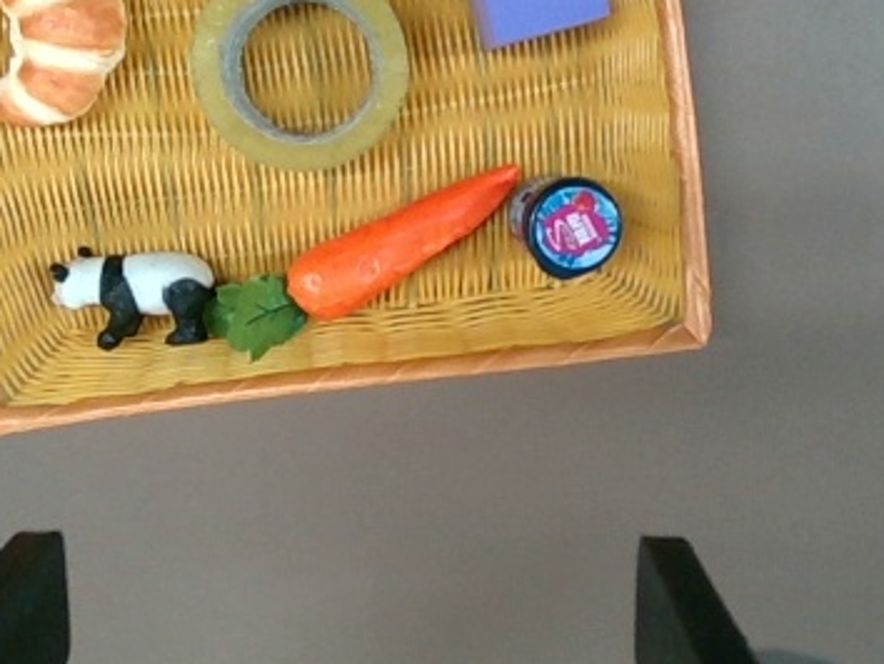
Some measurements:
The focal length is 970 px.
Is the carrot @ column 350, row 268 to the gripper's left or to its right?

Left.

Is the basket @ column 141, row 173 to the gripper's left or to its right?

Left.

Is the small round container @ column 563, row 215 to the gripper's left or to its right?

Right.

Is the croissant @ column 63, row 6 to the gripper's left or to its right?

Left.

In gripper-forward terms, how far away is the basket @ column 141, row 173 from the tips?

39.5 cm.

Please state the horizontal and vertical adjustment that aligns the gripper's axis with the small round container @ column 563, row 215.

Right by 8.3 cm, up by 4.1 cm.

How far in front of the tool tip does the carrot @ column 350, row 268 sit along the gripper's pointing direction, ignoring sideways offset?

36.4 cm.

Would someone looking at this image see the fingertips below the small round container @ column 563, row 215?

Yes.

